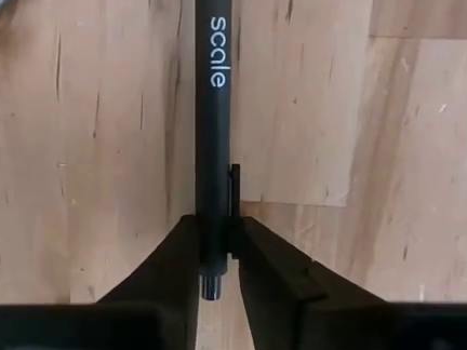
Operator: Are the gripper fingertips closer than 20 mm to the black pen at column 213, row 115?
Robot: no
